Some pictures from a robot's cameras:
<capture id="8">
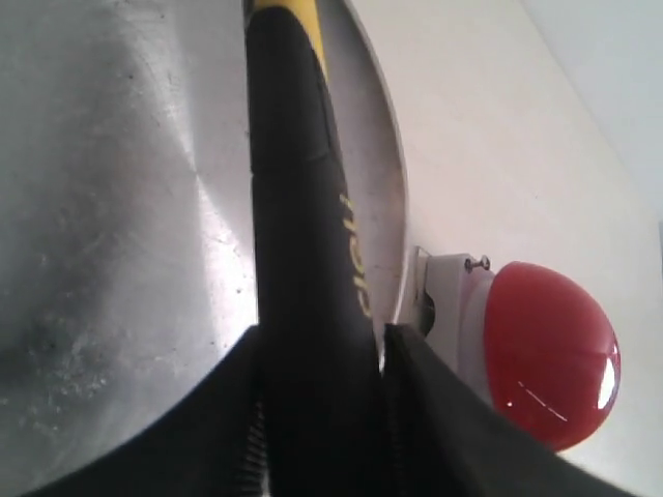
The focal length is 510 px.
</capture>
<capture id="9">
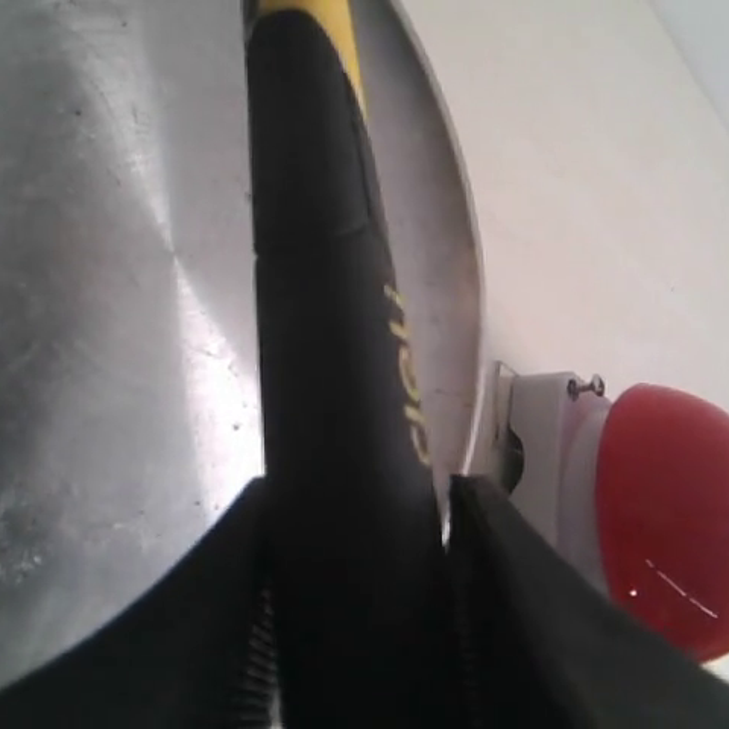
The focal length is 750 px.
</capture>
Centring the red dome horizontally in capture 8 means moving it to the left.
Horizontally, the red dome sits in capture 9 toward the right.
